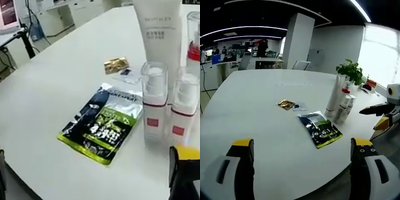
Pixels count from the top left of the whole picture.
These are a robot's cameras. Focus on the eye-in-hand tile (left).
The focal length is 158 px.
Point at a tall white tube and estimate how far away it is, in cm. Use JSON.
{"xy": [157, 36], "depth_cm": 17.2}
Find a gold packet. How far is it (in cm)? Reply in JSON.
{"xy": [115, 64], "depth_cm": 42.2}
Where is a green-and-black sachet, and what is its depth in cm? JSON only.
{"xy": [101, 122], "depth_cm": 27.0}
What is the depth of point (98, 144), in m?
0.235
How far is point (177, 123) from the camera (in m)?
0.152
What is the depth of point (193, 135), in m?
0.190
